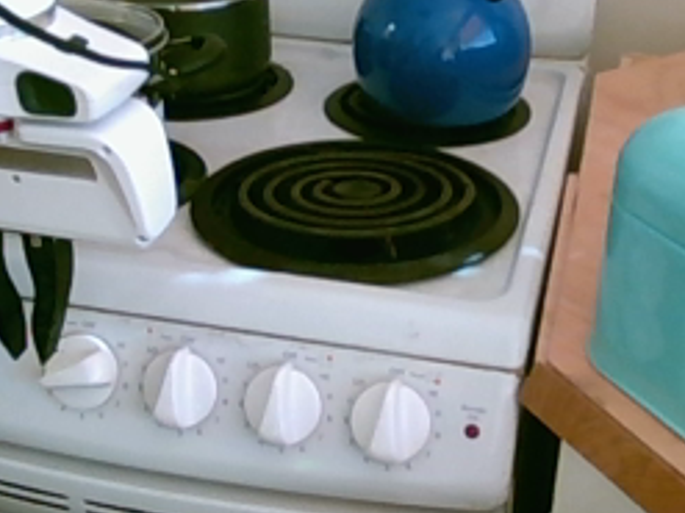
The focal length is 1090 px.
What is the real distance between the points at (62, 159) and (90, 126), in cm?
3.8
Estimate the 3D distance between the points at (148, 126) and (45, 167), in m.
0.061
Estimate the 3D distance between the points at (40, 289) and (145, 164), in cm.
12.0
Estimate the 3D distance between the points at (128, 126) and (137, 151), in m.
0.013
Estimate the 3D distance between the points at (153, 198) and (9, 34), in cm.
10.8
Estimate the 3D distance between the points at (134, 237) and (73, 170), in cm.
4.7
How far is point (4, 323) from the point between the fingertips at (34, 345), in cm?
2.5
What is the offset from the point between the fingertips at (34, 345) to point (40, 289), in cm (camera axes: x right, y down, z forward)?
1.5, -3.6, -3.9
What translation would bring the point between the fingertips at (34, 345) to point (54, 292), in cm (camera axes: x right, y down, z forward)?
2.4, -3.4, -4.1
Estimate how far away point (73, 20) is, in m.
0.582
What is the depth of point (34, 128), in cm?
55.5
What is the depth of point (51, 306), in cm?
63.6
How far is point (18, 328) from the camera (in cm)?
67.1
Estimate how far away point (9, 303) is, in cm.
65.8
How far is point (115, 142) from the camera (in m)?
0.551
